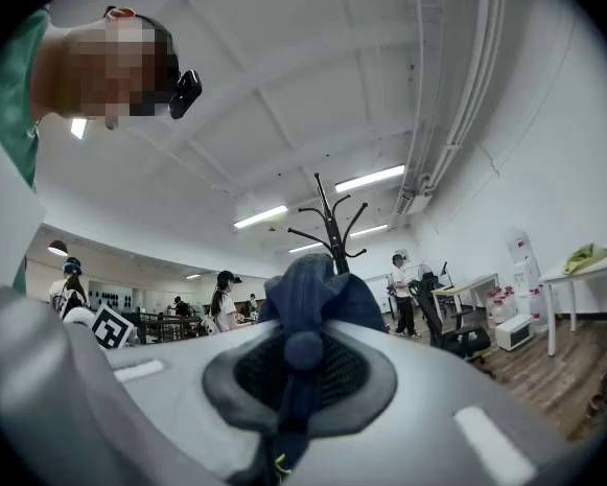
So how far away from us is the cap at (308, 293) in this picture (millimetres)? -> about 99 millimetres
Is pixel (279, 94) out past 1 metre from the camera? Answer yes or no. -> yes
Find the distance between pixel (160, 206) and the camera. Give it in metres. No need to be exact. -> about 2.66 metres
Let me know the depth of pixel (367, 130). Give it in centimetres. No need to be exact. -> about 242 centimetres
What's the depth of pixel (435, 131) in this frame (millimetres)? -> about 2120 millimetres
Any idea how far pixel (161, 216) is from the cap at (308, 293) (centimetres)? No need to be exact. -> about 399 centimetres
